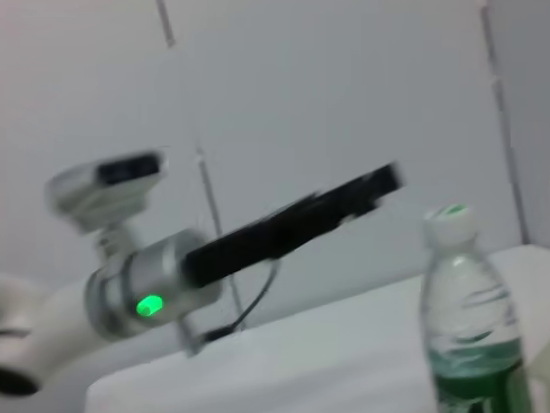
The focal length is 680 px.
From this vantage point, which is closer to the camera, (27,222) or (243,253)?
(243,253)

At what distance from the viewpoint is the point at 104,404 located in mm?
752

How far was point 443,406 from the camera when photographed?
0.429m

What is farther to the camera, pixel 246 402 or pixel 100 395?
pixel 100 395

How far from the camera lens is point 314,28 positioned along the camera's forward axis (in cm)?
86.8

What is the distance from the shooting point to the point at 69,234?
0.847 metres

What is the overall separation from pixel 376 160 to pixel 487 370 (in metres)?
0.522

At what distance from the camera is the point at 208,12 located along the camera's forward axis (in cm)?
84.4

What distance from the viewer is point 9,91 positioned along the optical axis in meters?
0.815

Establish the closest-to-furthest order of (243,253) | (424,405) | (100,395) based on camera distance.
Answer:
(243,253)
(424,405)
(100,395)

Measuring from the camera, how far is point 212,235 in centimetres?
87.8

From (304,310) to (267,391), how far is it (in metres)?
0.243

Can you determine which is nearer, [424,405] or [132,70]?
[424,405]

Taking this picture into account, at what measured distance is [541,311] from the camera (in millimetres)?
698

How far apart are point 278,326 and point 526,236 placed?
375 millimetres

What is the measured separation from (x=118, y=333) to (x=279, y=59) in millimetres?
471

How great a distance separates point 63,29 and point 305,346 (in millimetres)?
464

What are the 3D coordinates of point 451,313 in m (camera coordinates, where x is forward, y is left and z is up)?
(0.413, -0.108, -0.065)

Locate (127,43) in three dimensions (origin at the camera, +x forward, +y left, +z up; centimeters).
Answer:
(83.2, 17.7, 19.7)

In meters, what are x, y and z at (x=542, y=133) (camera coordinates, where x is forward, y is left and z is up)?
(0.846, -0.335, 0.092)

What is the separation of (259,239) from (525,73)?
1.777 ft

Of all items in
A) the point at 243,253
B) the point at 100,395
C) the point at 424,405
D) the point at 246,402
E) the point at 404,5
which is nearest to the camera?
the point at 243,253

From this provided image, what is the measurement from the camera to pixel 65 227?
0.845m
